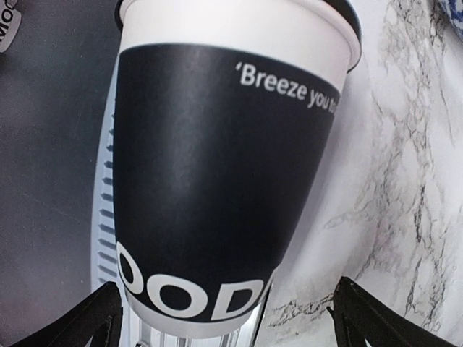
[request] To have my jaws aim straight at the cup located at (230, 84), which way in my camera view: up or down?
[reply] up
